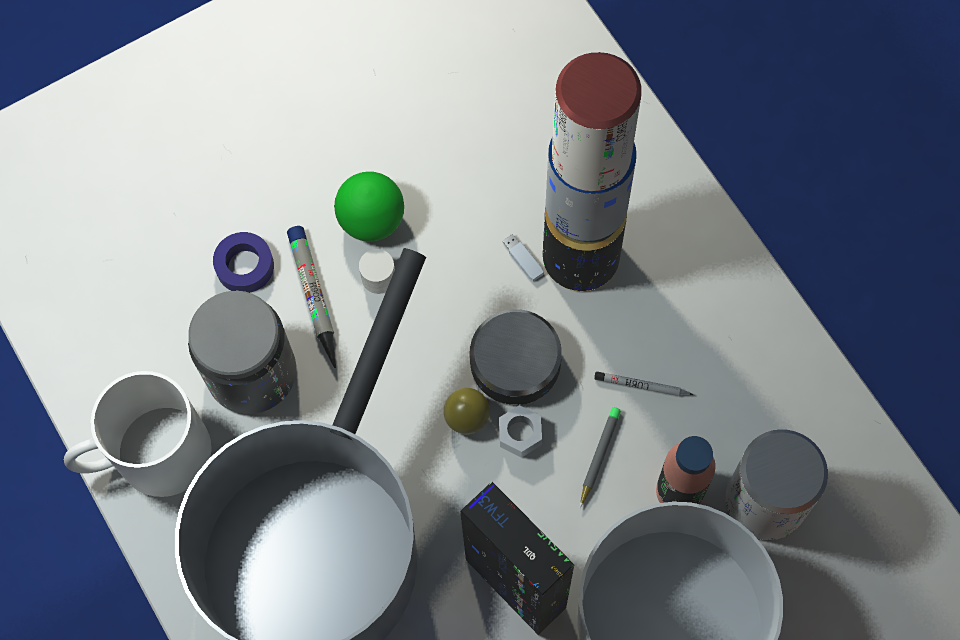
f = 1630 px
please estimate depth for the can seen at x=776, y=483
The camera is 4.5 feet from the can seen at x=776, y=483.
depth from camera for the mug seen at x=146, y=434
Estimated at 5.0 feet.
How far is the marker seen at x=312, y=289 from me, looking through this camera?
Roughly 5.1 feet.
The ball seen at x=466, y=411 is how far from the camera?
That's 4.8 feet.
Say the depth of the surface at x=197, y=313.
The depth is 4.7 feet.
